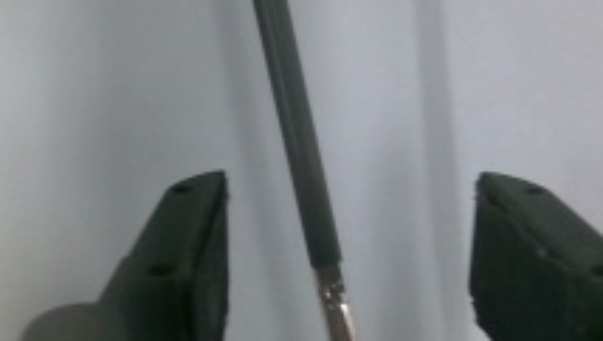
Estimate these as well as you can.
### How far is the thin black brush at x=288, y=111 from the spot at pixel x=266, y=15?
Looks like 17 millimetres.

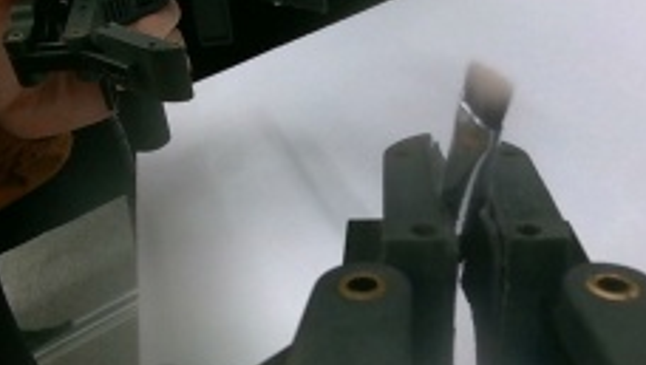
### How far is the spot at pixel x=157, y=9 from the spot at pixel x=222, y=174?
Looks like 133 millimetres.

